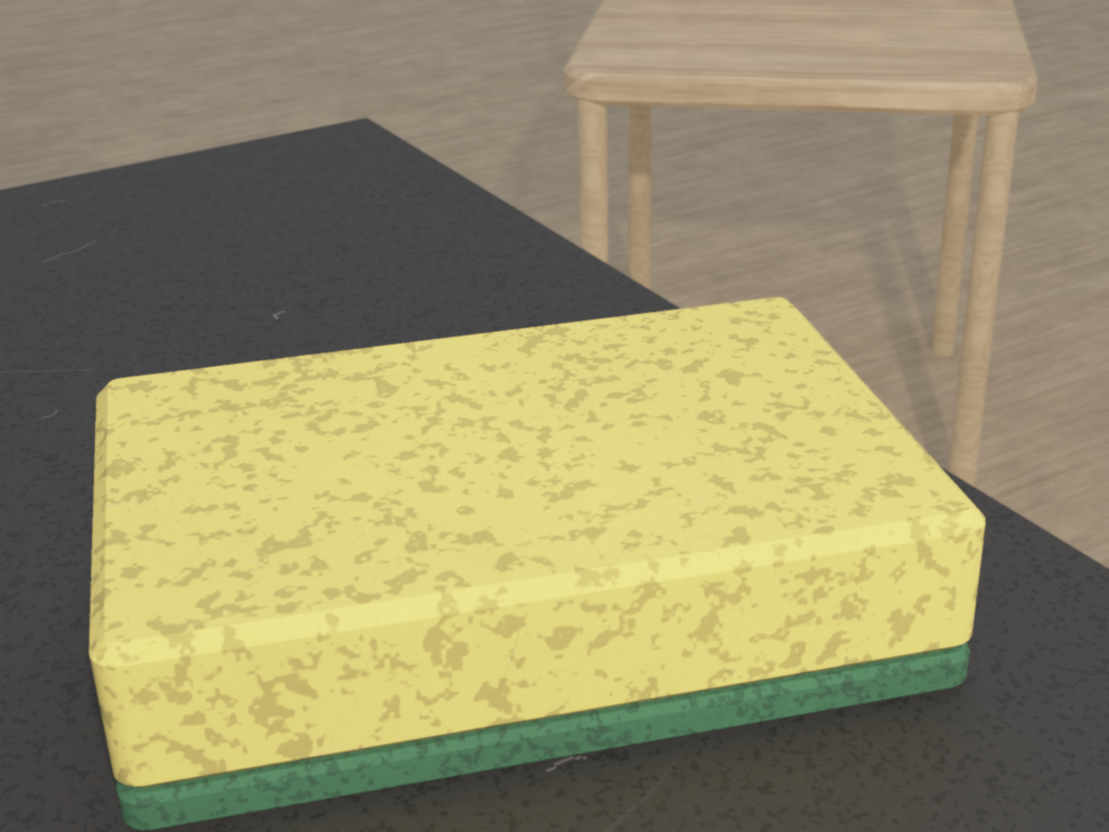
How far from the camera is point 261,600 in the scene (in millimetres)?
192

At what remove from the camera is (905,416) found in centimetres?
185.0

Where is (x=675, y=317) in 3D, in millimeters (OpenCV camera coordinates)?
(20, -16, 259)

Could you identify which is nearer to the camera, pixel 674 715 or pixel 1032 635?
pixel 674 715

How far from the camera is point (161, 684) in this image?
187 mm

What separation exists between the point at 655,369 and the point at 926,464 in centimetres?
4.6

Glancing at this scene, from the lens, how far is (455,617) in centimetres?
19.2

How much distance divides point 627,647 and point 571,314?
5.38 inches

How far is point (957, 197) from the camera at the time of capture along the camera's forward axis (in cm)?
188.5

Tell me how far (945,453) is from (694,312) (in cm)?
156.8

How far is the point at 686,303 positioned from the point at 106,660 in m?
1.978

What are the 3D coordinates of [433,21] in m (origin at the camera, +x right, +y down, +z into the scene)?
(-0.261, -0.853, 3.462)

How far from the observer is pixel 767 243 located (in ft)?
7.605

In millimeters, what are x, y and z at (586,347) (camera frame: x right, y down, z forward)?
(5, -11, 250)

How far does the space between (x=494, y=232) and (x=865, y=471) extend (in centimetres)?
17.0

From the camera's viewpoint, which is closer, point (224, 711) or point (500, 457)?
point (224, 711)

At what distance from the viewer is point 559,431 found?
0.227 m

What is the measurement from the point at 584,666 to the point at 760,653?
0.023m

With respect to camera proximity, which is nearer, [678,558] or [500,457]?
[678,558]

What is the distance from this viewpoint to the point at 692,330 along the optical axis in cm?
25.5

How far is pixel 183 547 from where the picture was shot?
0.664ft
